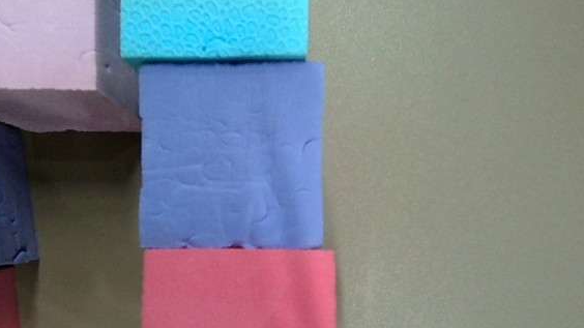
the purple block at pixel column 232, row 130 distance to camera:
12.5 cm
width across the purple block at pixel column 232, row 130:
5.6 cm
